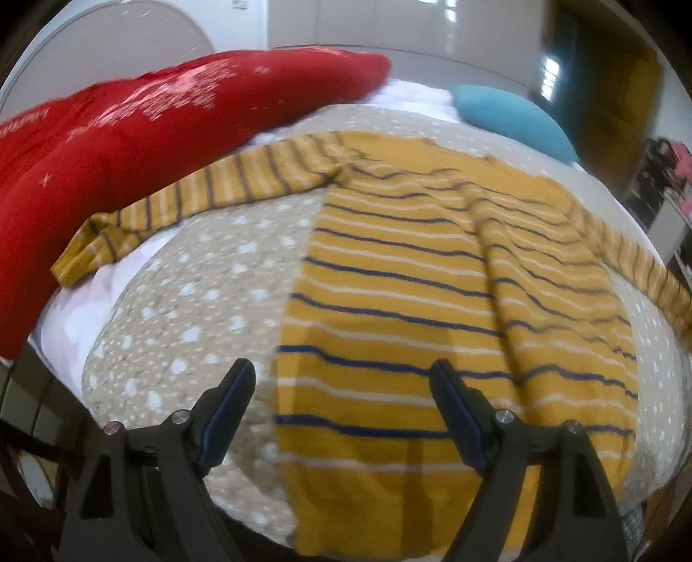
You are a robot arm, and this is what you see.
The striped mustard shirt located at x=432, y=276 or the spot at x=504, y=170: which one is farther away from the camera? Tell me briefly. -> The spot at x=504, y=170 is the farther one.
Which is nearer to us in this shot, the dotted bedspread located at x=194, y=285 or the spot at x=251, y=345? Tell me briefly. -> The spot at x=251, y=345 is closer.
Could you tell me how far apart the dotted bedspread located at x=194, y=285 and the striped mustard shirt located at x=432, y=276 really are? Tell me briefly. -> They're about 19.4 centimeters apart.
Is the spot at x=209, y=137 in excess of 66 centimeters from the lens? True or false? -> false
how far away is the spot at x=448, y=75 from the camera in this shot
Tell me briefly. -> Around 141.9 centimeters.
ok so the spot at x=184, y=210 and the spot at x=256, y=491, which one is further away from the camera in this shot
Tell me briefly. -> Farther: the spot at x=184, y=210
Could you estimate how far the spot at x=549, y=178 is from the camera? Tell me briefly. -> Approximately 30.3 centimeters.
Distance between the spot at x=549, y=178 and the spot at x=504, y=170 please
Tell me briefly. -> It's about 8.2 centimeters.
